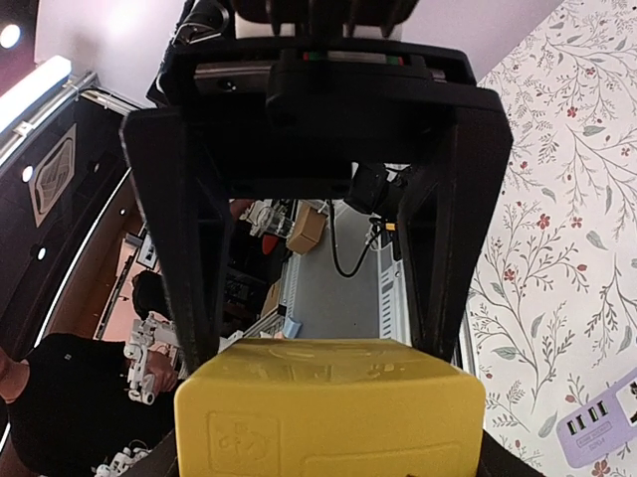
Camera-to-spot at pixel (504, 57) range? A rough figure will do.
55 cm
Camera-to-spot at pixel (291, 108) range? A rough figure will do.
9 cm
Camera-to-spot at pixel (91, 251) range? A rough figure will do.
434 cm
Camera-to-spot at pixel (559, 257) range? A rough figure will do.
31 cm
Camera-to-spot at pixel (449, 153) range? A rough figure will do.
9 cm
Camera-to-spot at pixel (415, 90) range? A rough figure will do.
8 cm
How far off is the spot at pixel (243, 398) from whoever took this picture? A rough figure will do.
5 cm
